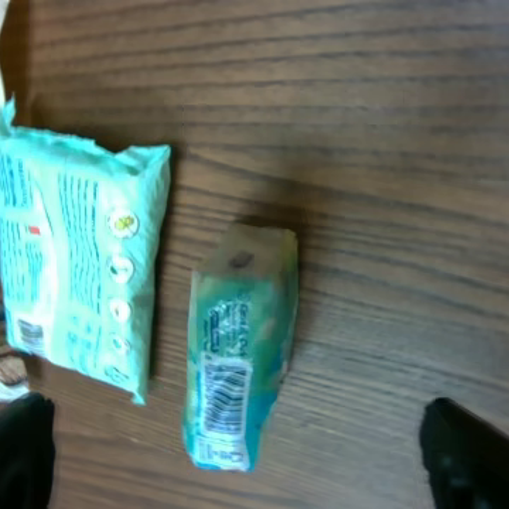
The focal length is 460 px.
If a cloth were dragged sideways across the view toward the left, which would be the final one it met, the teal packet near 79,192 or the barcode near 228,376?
the teal packet
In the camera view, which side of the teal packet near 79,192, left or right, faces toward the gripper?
right
